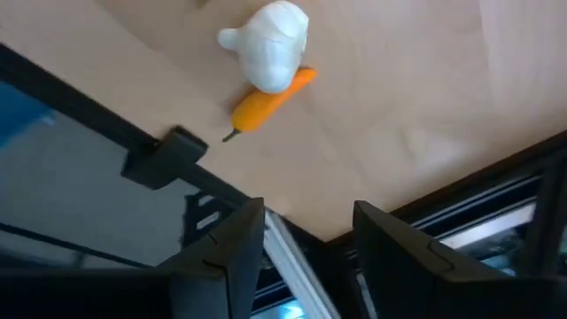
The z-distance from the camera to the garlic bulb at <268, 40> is 12 cm.
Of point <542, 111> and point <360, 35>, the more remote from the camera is point <542, 111>.
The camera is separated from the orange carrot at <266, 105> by 15 cm.
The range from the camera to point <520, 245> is 24 cm.
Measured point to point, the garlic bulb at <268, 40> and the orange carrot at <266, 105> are 4 cm apart.
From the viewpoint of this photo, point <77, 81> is 14 cm away.
